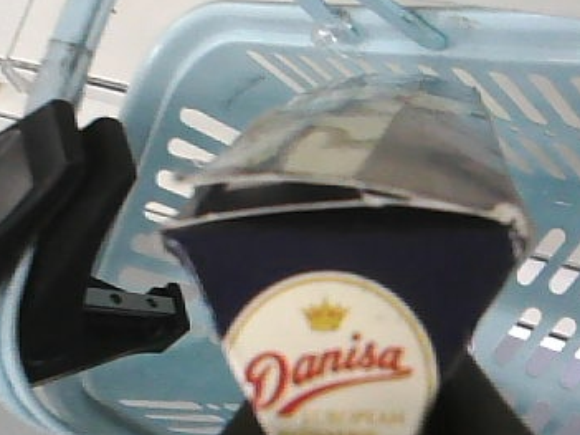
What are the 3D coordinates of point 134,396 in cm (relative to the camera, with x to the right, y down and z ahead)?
(-7.0, 8.1, 38.1)

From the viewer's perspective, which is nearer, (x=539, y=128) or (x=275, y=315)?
(x=275, y=315)

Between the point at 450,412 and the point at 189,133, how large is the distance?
0.32 metres

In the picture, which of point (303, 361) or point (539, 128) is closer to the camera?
point (303, 361)

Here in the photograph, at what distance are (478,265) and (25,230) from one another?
0.16 m

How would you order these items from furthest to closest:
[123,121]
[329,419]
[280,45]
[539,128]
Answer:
[123,121] > [280,45] > [539,128] > [329,419]

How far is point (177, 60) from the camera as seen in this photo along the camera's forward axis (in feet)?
1.25

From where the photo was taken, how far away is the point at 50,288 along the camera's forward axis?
0.739 feet

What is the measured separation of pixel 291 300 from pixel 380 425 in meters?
0.01

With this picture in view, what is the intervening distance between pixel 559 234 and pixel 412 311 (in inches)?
13.48

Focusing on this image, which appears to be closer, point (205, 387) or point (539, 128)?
point (539, 128)

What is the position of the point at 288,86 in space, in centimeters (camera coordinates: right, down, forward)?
(-0.1, -6.5, 40.3)

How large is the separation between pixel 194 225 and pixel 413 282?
24mm

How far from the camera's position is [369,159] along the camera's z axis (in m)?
0.09

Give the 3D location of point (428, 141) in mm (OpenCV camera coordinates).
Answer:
(17, -10, 101)

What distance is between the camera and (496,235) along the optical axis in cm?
8.0

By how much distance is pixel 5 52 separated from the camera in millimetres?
667

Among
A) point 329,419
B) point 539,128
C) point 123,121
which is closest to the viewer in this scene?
point 329,419

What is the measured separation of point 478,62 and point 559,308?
0.16m

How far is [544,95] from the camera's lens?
0.942ft

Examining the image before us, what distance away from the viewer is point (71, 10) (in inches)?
8.74

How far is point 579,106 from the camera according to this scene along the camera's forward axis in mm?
285

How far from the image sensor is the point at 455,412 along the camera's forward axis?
0.09m
